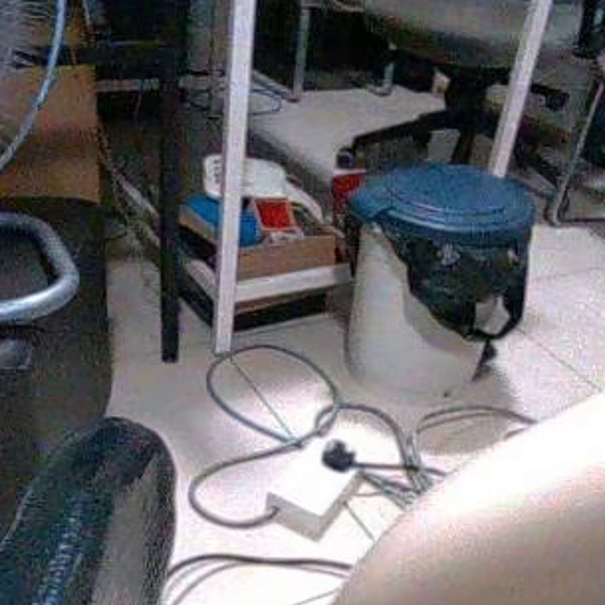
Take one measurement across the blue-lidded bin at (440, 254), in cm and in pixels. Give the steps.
Actual span ≈ 33.7 cm
Edges: (439, 395), (442, 165)
Span in the image = √((442 − 439)² + (395 − 165)²) = 230 px
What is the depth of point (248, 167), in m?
1.350
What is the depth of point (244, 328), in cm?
133.1
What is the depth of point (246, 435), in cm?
110.8
